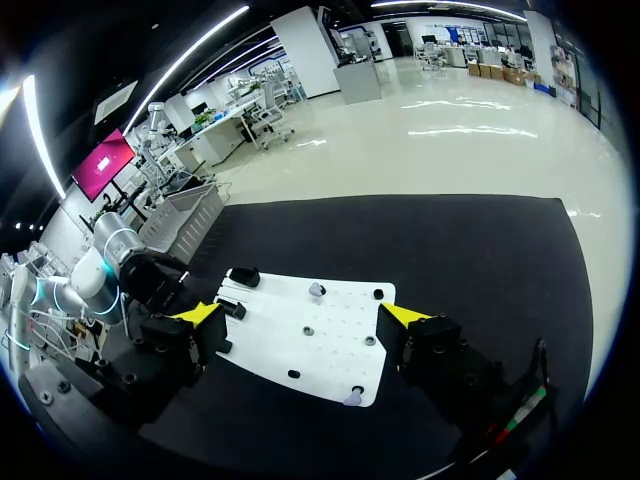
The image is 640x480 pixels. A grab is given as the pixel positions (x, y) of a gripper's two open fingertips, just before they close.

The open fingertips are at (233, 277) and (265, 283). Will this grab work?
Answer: Yes

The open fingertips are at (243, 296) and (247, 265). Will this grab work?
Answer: Yes

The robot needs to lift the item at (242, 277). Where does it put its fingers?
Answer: [[244, 295], [253, 265]]

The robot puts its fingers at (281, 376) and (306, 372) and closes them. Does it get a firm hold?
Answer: Yes

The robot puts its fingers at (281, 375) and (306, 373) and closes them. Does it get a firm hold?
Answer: Yes

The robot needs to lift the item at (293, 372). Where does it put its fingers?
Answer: [[285, 382], [302, 364]]

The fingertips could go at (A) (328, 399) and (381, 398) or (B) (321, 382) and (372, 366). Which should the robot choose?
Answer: A

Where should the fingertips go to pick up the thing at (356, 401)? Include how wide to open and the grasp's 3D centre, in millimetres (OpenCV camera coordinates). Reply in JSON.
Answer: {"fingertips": [[331, 398], [378, 396]], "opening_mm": 53, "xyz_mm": [50, 178, 173]}

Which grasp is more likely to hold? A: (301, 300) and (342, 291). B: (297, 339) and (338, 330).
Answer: A

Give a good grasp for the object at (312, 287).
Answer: [[310, 305], [332, 289]]

